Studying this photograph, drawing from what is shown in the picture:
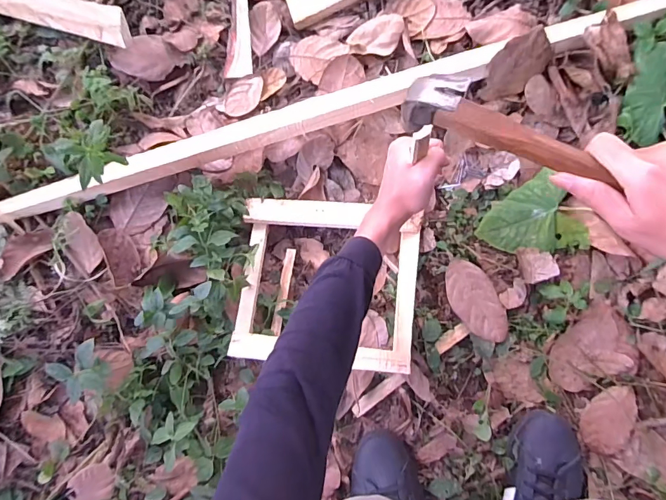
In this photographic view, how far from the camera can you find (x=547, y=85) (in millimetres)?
624

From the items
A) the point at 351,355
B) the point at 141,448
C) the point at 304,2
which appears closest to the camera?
the point at 351,355

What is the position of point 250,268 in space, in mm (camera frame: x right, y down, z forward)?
(-126, 29, 643)

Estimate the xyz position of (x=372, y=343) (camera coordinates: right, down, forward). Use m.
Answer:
(0.060, 0.144, 0.647)

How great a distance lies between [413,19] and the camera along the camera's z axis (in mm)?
703

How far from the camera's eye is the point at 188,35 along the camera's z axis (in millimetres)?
694

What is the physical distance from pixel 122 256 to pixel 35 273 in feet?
0.444

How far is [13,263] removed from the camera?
64.2 cm

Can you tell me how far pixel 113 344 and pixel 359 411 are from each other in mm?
397

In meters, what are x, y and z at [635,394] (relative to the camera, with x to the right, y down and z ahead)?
(0.415, 0.198, 0.575)

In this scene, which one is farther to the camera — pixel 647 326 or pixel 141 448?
pixel 141 448

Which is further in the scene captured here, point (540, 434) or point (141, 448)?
point (141, 448)

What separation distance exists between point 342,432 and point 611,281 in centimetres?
45.6

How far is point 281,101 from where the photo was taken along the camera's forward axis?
0.715m

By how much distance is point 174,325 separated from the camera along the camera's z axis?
614 millimetres

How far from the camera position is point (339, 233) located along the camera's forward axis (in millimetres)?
697

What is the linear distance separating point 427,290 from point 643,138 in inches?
14.72

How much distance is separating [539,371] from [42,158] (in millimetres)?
806

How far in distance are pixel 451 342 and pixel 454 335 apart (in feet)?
0.039

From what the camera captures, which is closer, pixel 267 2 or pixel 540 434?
pixel 540 434

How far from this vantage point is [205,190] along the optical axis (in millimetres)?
640

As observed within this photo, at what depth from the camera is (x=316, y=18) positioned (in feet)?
2.335

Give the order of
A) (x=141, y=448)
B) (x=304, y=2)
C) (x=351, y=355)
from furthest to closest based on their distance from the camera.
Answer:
(x=304, y=2)
(x=141, y=448)
(x=351, y=355)
